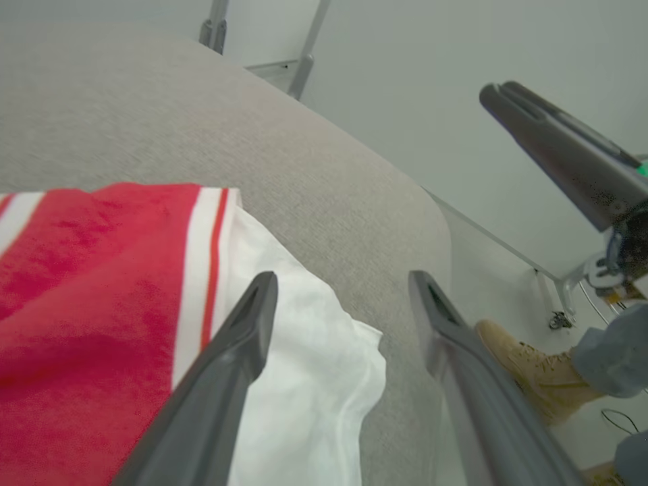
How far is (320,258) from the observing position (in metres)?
0.265

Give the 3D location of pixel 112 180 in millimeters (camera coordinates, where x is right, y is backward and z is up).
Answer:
(-136, -221, 40)

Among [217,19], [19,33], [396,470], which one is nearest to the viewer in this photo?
[396,470]

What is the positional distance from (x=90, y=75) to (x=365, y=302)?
0.321m

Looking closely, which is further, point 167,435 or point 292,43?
point 292,43

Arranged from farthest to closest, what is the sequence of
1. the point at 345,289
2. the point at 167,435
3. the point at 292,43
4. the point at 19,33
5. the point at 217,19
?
the point at 292,43, the point at 217,19, the point at 19,33, the point at 345,289, the point at 167,435

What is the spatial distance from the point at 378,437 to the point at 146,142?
271 mm

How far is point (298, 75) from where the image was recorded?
1413 mm

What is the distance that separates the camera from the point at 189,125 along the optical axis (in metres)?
0.325

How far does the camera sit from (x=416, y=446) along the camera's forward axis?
188 millimetres

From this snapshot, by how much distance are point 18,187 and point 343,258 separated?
0.683 ft

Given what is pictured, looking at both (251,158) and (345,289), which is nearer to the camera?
(345,289)

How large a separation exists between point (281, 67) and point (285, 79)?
0.073 meters

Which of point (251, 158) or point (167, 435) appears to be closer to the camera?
point (167, 435)

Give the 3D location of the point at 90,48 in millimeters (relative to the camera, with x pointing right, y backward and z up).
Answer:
(-247, -364, 206)

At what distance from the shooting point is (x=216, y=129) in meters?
0.346

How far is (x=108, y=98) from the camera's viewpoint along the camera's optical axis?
0.970 feet

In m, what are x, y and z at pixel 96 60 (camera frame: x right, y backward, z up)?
(-0.228, -0.345, 0.183)

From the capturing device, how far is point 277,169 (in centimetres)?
33.7

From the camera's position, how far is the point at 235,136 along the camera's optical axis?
0.354 metres

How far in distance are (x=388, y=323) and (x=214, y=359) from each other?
195 mm

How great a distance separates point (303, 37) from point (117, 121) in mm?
1289

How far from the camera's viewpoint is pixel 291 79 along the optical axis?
57.52 inches
